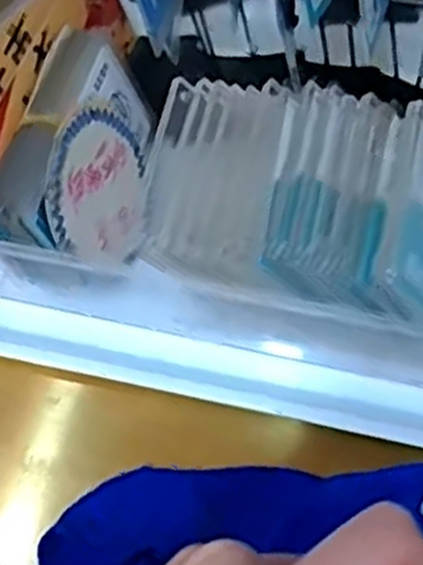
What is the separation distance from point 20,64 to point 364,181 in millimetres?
162

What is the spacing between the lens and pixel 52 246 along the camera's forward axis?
0.345m

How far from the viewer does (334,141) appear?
357 millimetres

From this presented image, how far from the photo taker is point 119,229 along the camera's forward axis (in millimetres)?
382

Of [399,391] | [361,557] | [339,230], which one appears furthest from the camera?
[399,391]

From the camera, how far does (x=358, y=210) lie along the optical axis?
0.339 metres

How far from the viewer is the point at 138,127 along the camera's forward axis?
1.335 feet

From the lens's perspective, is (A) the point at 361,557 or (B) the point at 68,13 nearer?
(A) the point at 361,557

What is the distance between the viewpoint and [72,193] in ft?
1.154

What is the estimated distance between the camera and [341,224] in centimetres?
33.5

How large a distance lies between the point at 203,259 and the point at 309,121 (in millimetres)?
80

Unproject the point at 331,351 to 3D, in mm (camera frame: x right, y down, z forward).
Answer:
(53, 31, 374)

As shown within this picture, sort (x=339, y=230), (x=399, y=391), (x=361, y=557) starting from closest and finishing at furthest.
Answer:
(x=361, y=557)
(x=339, y=230)
(x=399, y=391)

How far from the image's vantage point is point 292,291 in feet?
1.097

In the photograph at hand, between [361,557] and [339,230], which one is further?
[339,230]

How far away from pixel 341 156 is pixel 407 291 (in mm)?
65

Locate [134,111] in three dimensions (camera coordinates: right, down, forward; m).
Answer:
(-0.037, -0.081, 0.404)

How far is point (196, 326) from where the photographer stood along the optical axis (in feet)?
1.272

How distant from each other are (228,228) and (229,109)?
0.206 feet

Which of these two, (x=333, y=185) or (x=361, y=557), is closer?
(x=361, y=557)

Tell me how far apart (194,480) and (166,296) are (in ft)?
0.285

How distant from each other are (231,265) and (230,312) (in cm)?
5.0

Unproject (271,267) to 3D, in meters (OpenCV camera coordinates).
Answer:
(0.023, -0.006, 0.332)
